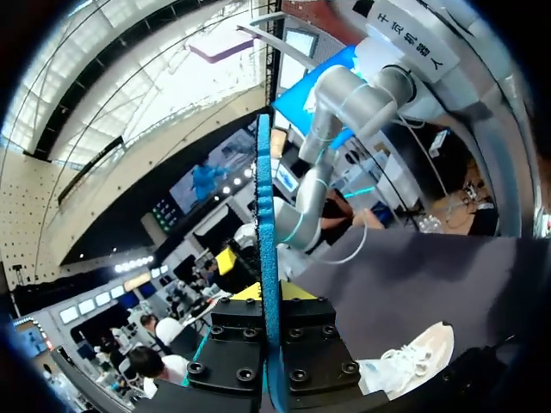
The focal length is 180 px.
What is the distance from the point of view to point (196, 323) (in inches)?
74.79

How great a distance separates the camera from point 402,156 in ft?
4.842

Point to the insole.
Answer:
(265, 242)

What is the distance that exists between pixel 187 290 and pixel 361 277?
616.9cm

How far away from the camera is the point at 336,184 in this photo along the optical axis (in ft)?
7.634

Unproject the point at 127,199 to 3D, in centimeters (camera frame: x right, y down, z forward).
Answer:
(-523.8, -42.1, 499.7)

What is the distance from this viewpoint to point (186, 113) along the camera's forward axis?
4553 millimetres

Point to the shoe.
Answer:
[405,357]

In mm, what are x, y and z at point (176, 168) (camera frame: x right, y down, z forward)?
(-3495, -1529, 5738)

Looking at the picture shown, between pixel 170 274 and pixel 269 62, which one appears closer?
pixel 269 62

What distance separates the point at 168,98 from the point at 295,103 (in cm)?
469.7

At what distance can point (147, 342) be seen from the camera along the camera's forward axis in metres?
3.299

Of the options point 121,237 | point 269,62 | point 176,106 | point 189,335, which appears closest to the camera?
point 189,335

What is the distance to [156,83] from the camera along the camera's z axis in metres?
3.146

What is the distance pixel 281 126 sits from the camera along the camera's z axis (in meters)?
5.198

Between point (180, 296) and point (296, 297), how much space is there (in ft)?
20.550

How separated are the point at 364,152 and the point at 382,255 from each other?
3.443m

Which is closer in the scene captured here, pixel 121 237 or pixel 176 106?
pixel 176 106

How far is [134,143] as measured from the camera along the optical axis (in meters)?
4.158
